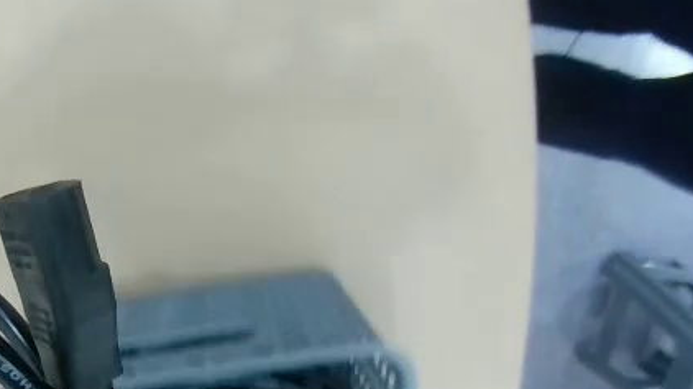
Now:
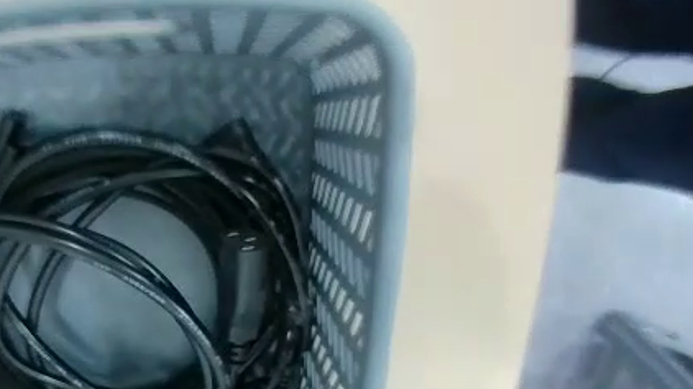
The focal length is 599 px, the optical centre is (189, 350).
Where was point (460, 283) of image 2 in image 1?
[461, 386]
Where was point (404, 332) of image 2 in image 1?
out of view
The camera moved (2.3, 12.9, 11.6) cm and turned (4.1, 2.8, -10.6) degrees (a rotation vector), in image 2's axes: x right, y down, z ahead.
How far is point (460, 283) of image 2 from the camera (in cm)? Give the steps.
Match in image 1: (461, 386)
Lens distortion: too large to triangulate
Depth by eye ≈ 30.3 cm
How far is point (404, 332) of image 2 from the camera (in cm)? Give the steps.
Match in image 1: out of view, so can't triangulate
Depth by eye ≈ 31.6 cm
